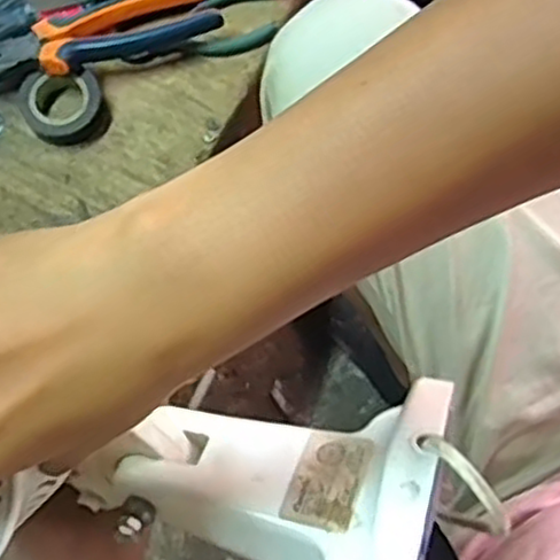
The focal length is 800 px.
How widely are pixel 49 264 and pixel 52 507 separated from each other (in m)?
0.214

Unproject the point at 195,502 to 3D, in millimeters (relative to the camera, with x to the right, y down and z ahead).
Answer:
(-38, 99, 360)

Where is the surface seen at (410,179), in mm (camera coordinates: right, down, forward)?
(34, -26, 210)

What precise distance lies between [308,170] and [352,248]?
0.024 meters

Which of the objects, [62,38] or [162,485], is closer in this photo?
[162,485]

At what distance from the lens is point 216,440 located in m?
0.377

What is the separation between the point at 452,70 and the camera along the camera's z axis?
20.3 cm

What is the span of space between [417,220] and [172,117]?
0.389m

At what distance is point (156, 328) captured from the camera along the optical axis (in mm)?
223

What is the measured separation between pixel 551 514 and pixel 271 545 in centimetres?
16.6

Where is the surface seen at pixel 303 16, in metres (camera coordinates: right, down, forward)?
(0.014, -0.157, 0.472)

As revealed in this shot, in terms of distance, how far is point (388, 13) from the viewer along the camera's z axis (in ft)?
1.488

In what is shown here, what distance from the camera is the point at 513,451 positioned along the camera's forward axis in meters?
0.503

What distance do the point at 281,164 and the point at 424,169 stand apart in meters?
0.037

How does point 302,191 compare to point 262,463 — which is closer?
point 302,191

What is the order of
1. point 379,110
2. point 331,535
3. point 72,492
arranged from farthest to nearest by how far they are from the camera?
point 72,492
point 331,535
point 379,110

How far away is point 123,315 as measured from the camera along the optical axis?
0.223m

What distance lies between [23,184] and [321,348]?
402mm

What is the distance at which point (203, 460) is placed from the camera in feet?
1.206

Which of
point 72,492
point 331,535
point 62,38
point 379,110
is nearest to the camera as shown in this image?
point 379,110

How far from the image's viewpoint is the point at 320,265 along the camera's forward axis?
21.6 centimetres

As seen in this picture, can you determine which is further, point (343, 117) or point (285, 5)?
point (285, 5)

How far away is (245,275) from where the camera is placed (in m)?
0.215
